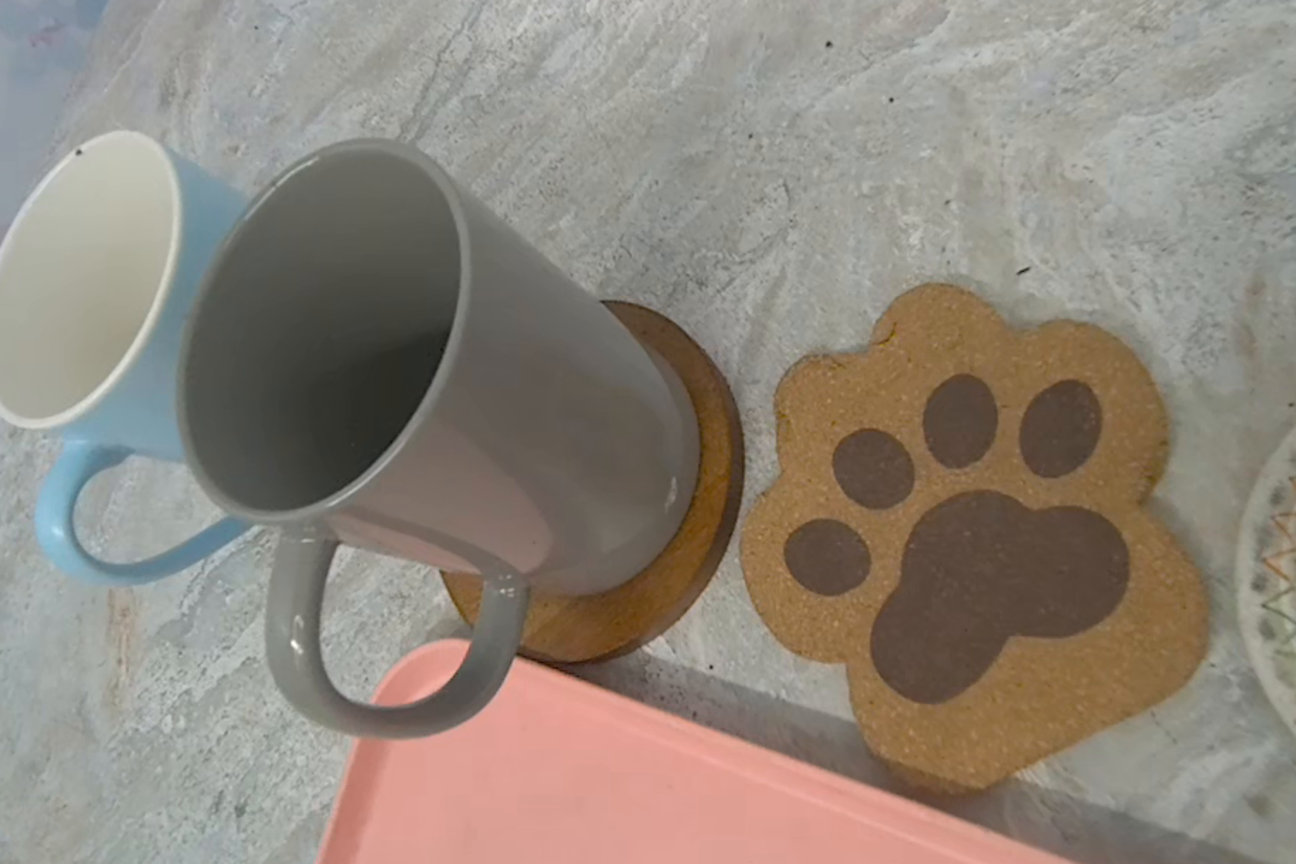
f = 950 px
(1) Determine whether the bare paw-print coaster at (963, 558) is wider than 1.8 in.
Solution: yes
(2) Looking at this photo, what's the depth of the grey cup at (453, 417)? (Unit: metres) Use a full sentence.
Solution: In this image, the depth of the grey cup at (453, 417) is roughly 0.185 m.
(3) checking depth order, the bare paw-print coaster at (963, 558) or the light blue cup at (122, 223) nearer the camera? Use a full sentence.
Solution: Of the bare paw-print coaster at (963, 558) and the light blue cup at (122, 223), the shallower in depth is the bare paw-print coaster.
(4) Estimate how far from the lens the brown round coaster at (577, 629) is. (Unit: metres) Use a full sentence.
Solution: The z-distance from the camera to the brown round coaster at (577, 629) is 0.285 m.
